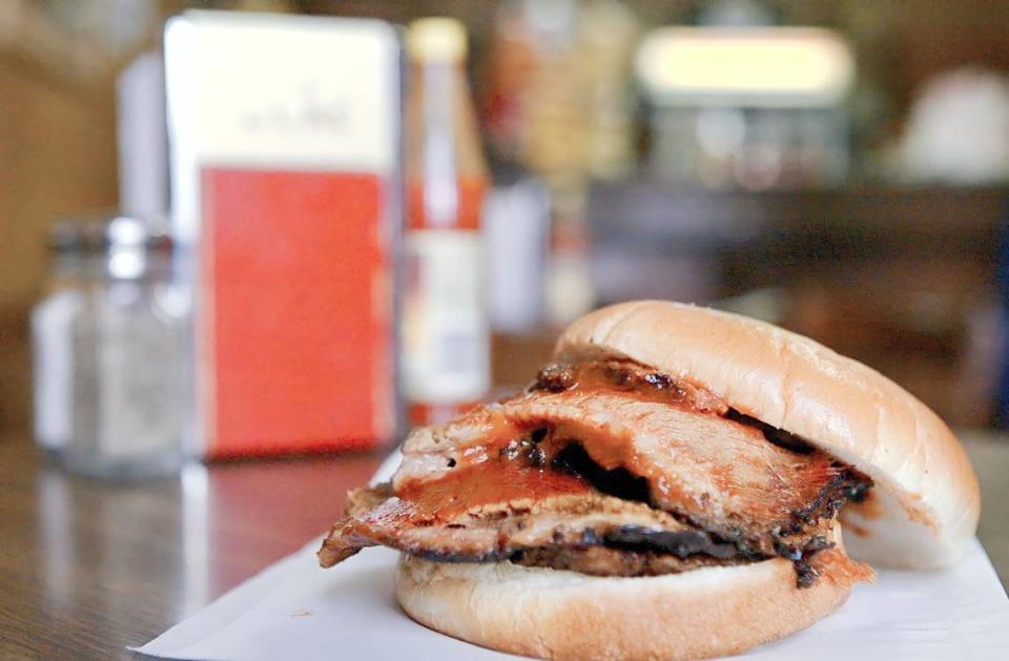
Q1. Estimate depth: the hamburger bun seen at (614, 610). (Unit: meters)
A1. 0.347

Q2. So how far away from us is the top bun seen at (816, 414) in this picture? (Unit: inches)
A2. 14.9

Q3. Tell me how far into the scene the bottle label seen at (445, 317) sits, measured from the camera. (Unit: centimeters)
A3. 64.1

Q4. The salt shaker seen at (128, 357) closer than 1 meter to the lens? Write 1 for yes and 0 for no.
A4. 1

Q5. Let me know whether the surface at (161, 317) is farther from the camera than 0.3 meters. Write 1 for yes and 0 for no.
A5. 1

